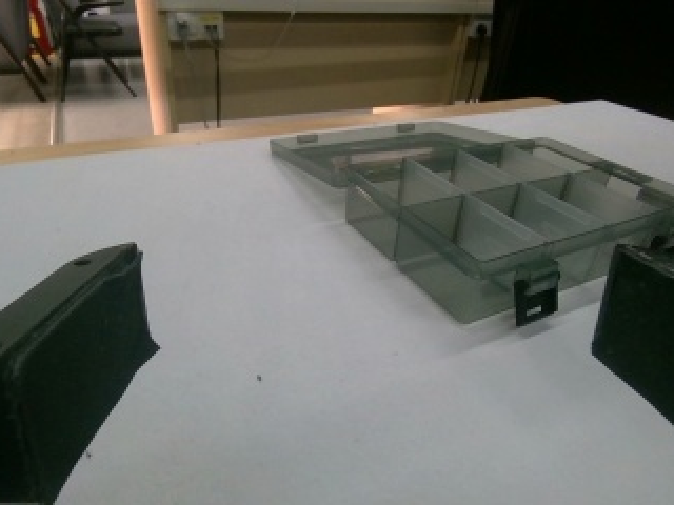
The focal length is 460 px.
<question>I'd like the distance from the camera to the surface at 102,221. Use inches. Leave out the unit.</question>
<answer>12.2</answer>
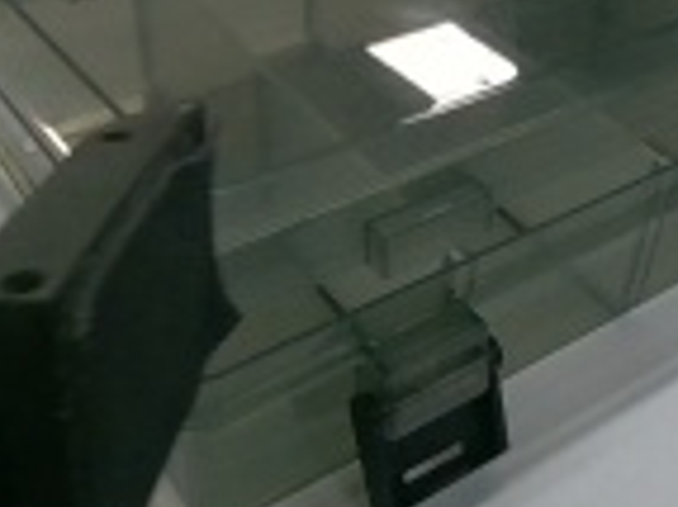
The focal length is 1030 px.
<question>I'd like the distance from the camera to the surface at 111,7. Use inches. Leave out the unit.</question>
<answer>9.5</answer>
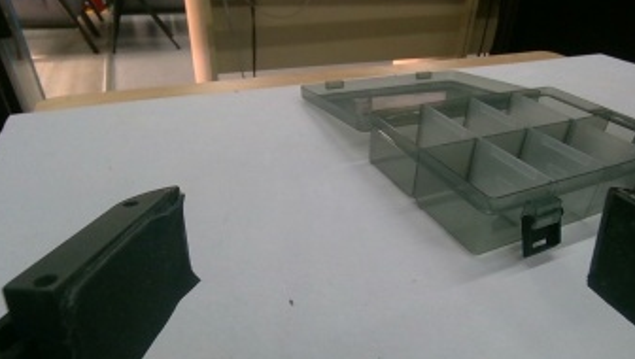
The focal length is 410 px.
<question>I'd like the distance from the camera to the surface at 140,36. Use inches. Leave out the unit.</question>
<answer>138.5</answer>
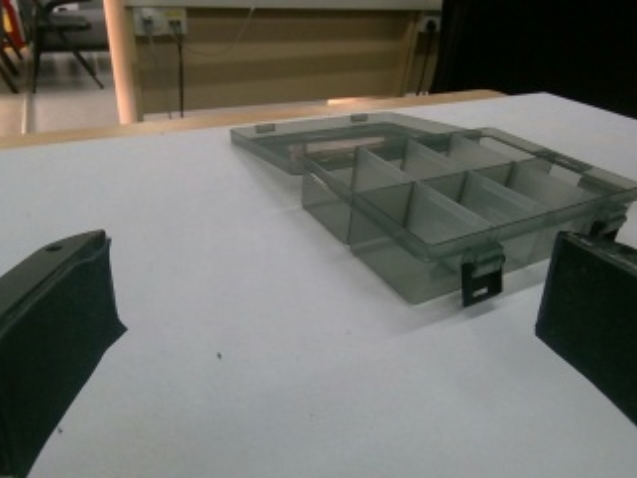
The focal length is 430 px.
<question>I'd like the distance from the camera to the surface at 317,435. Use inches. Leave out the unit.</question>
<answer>6.9</answer>
